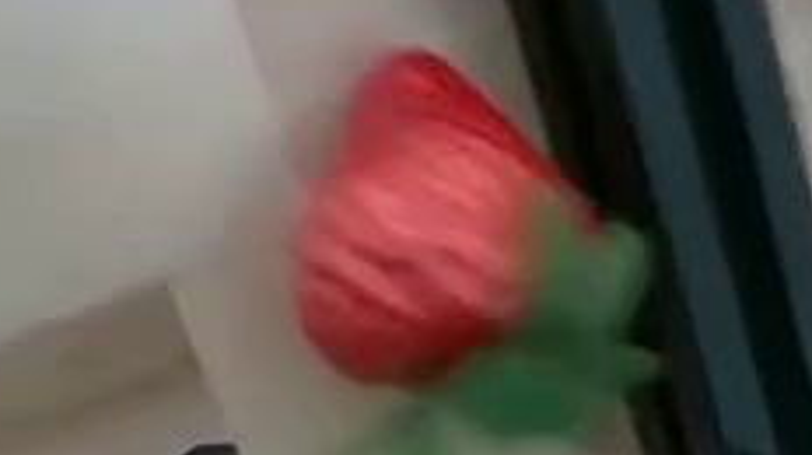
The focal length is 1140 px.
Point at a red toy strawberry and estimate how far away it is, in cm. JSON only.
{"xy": [474, 285], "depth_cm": 11.8}
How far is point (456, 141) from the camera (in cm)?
11.9
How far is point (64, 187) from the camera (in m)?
0.118
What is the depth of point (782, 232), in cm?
12.6
